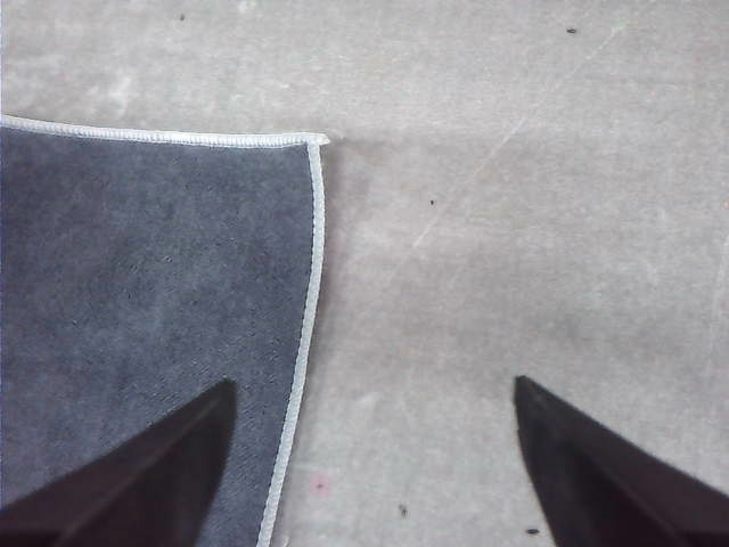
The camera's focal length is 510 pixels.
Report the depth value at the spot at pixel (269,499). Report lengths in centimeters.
Somewhere near 22.7 cm.
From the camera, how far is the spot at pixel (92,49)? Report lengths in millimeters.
That's 313 mm.
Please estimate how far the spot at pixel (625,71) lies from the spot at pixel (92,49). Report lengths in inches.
The distance is about 12.0 in.
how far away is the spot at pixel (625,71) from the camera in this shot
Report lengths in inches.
The camera is 10.4 in from the spot at pixel (625,71).
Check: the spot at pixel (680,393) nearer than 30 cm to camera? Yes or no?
yes
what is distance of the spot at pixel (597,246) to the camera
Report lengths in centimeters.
Looks like 24.1 cm.
